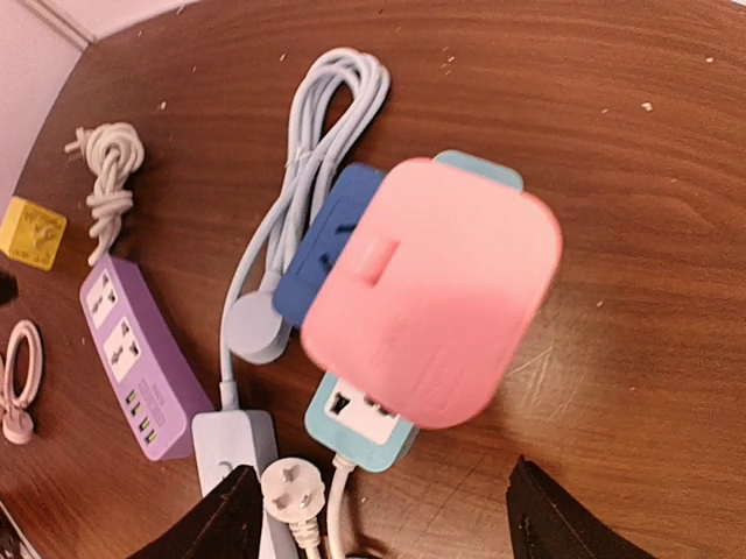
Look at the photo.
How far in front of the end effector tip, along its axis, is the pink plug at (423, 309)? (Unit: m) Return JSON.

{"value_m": 0.023}

